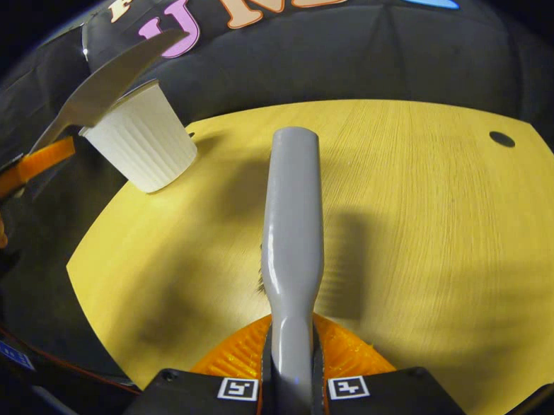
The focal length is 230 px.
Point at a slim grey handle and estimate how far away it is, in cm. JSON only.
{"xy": [293, 212], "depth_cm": 10.9}
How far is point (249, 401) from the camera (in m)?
0.060
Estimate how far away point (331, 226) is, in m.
0.203
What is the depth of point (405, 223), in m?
0.178
